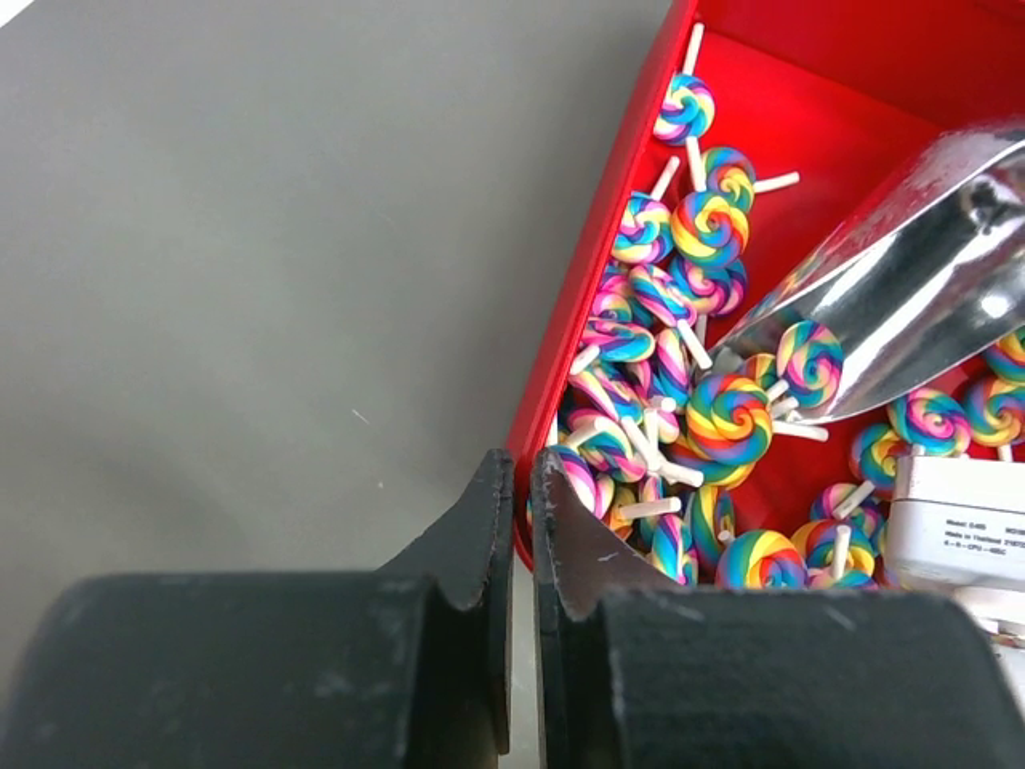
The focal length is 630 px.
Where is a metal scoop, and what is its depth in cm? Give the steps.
Location: (916, 281)
Edge pixels: (848, 218), (966, 358)
Apparent span = sqrt((966 - 848)**2 + (358 - 218)**2) = 183 px
Actual span ~ 5.3 cm
Depth = focal length * actual span / apparent span = 630 * 5.3 / 183 = 18.2 cm
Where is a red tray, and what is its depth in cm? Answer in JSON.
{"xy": [835, 88], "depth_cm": 21.3}
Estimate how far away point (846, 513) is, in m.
0.19
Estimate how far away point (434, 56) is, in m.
0.21
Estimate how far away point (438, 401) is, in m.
0.20
